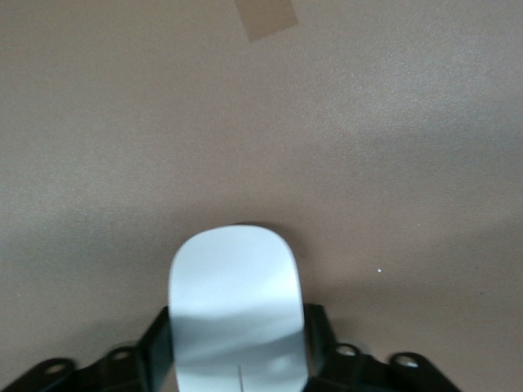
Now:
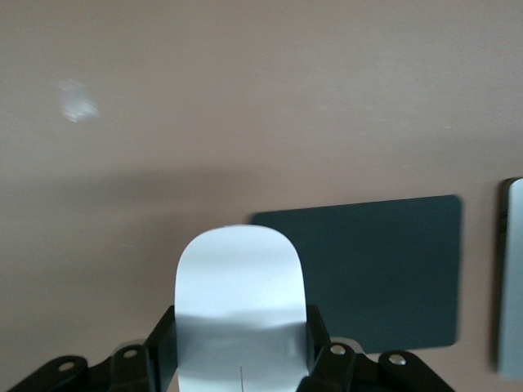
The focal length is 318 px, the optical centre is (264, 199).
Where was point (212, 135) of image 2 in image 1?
out of view
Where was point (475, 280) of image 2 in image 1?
out of view
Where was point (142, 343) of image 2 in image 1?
on the gripper
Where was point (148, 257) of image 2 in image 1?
[424, 303]
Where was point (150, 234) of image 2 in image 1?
[427, 255]
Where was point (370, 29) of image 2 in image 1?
out of view
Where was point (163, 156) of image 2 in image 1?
[445, 89]
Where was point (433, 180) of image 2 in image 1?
out of view
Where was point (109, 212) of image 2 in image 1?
[344, 222]
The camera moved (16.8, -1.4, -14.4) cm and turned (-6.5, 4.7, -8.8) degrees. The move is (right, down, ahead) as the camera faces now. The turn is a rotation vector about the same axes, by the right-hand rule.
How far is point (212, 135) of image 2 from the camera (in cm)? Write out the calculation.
Same point in image 1: out of view, so can't triangulate
Depth by eye ≈ 28.2 cm
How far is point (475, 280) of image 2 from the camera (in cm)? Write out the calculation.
Same point in image 1: out of view, so can't triangulate
Depth by eye ≈ 31.9 cm
